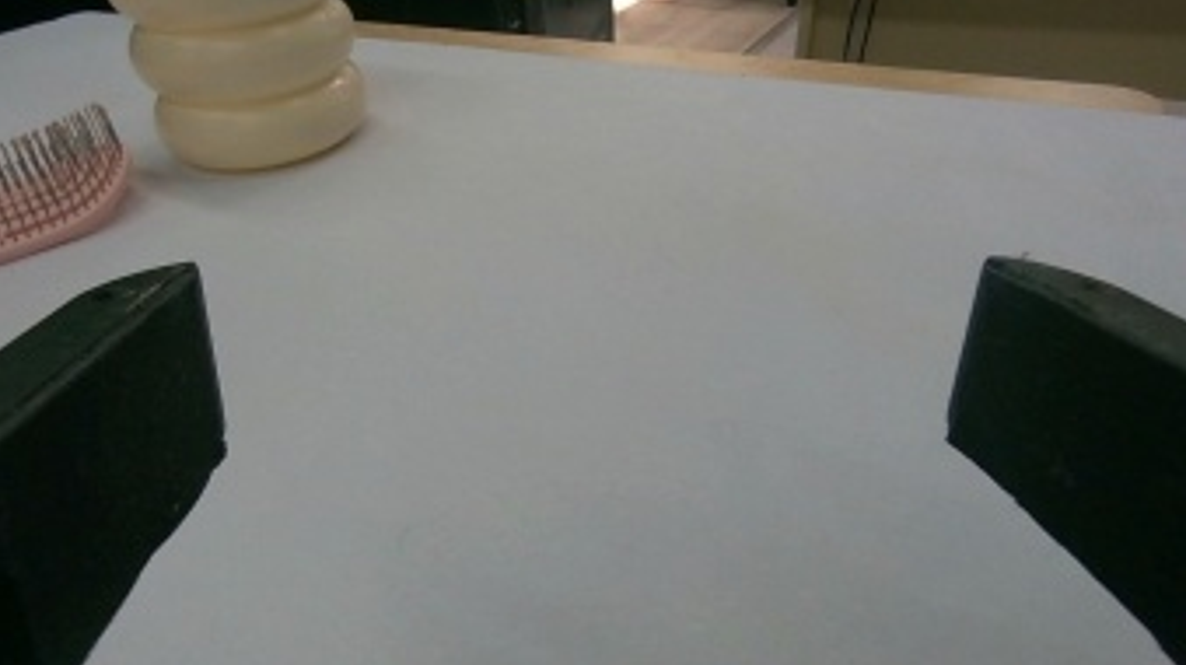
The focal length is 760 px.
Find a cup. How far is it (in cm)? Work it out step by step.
Position in the image: (243, 40)
Opposite edges: (130, 60), (351, 24)
Span in the image = √((351 − 130)² + (60 − 24)²) = 224 px
Real span ≈ 9.9 cm
Depth = focal length × real span / span in the image = 760 × 9.9 / 224 = 33.6 cm
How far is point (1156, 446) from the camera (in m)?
0.068
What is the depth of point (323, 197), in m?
0.329
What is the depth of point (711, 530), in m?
0.171
